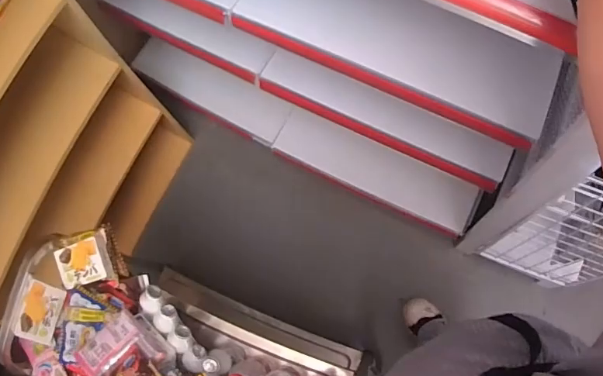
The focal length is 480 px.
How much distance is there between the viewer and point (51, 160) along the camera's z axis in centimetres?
111.7

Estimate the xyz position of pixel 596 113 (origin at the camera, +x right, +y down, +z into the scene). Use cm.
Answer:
(20.9, -4.5, 29.1)

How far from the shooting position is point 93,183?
1.360 metres

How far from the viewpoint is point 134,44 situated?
63.64 inches

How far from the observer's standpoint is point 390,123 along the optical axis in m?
1.161

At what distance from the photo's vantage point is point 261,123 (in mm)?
1613

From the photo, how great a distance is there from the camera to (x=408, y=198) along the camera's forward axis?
1524 mm

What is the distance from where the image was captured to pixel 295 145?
62.96 inches

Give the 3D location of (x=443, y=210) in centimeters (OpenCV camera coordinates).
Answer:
(45.2, 8.1, 150.1)

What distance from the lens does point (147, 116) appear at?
4.681 feet

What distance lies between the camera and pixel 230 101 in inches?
63.41

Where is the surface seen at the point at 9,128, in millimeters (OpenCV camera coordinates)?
(-717, -102, 1006)
